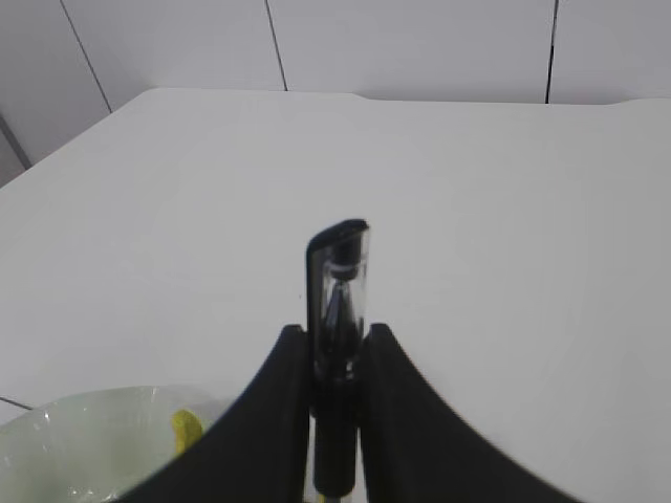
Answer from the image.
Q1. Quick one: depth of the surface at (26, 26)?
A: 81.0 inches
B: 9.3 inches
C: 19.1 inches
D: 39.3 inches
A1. D

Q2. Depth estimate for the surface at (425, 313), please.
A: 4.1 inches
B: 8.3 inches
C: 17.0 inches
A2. C

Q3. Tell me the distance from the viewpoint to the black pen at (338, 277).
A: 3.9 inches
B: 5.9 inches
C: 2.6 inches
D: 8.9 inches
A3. A

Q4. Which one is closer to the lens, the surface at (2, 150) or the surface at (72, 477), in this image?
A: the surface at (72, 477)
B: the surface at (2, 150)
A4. A

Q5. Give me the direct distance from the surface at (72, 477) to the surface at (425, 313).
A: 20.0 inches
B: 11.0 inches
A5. B

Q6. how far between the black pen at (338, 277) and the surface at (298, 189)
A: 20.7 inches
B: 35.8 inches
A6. A

